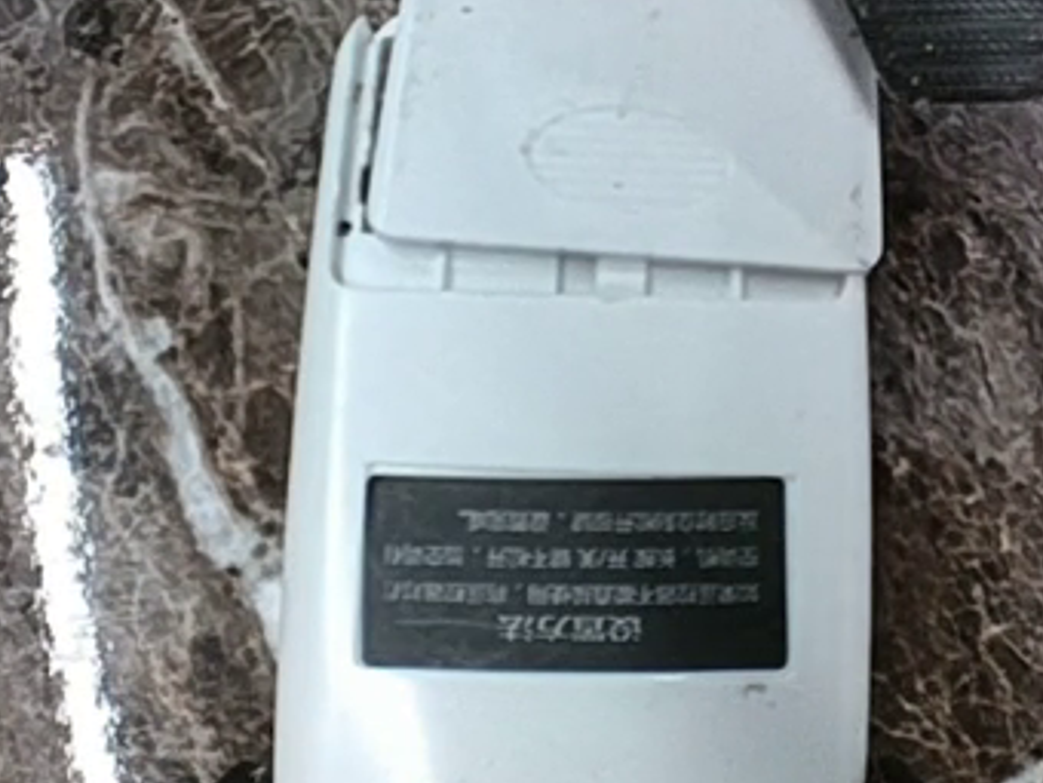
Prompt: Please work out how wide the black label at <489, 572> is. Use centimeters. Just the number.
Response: 1.7

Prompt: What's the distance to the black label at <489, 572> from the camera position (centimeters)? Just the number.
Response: 8.8

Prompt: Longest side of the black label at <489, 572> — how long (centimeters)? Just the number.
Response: 3.6

